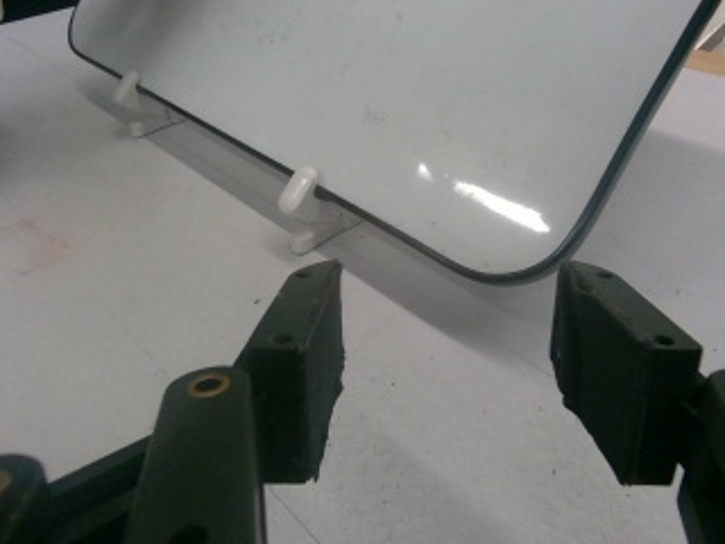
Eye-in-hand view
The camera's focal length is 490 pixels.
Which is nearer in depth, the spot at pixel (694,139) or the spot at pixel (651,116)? the spot at pixel (651,116)
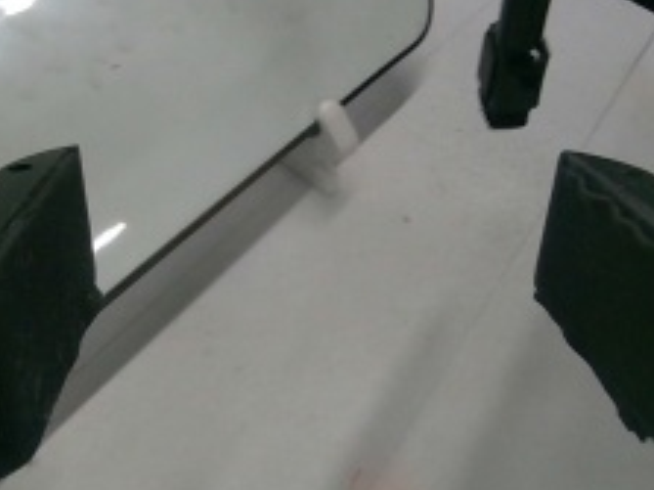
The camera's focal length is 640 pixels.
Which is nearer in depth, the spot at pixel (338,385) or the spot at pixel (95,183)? the spot at pixel (95,183)
